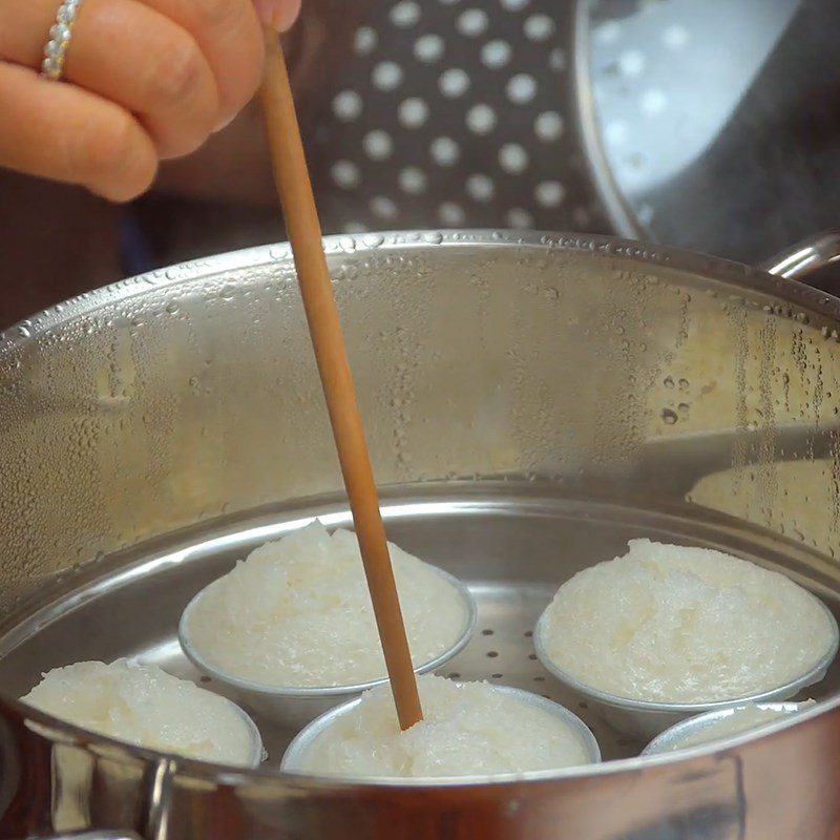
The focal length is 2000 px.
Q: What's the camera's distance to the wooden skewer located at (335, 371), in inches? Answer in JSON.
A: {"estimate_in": 18.3}
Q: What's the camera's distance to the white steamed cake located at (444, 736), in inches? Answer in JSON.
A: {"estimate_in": 19.2}
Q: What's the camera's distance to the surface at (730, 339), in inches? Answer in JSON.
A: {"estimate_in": 23.7}
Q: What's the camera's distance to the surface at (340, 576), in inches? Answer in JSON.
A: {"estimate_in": 23.4}
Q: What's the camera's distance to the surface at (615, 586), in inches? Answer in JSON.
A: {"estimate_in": 22.8}
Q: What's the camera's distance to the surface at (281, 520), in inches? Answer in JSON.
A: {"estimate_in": 25.7}
